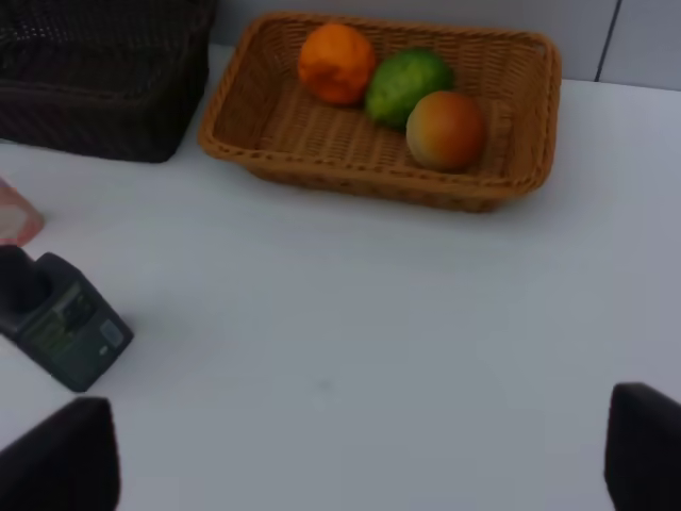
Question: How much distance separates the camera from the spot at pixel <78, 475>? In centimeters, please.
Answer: 10 cm

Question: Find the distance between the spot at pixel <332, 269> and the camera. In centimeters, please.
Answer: 55 cm

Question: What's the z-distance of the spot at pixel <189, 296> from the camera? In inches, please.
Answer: 21 in

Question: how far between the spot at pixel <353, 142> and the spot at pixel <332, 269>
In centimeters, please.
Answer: 14 cm

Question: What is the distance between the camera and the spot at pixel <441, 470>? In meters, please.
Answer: 0.44 m

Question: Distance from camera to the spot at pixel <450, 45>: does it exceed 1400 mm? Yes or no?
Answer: no

